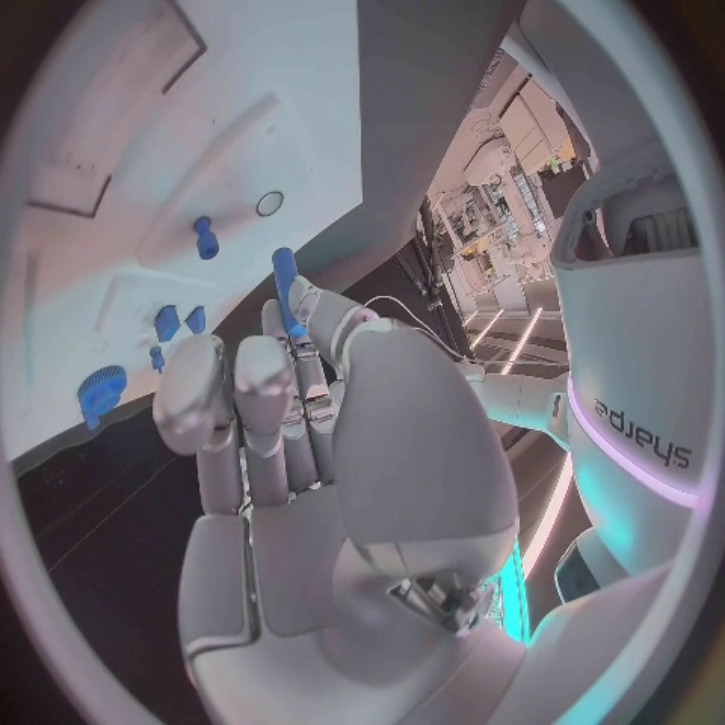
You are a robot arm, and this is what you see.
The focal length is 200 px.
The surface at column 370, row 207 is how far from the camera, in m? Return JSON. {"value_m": 0.247}
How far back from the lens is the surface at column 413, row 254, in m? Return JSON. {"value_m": 0.688}
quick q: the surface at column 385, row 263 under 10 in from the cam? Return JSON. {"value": false}
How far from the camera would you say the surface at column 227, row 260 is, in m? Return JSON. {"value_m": 0.148}
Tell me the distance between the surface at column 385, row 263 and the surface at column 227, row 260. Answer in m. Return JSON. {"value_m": 0.587}
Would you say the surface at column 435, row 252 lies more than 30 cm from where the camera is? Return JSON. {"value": true}
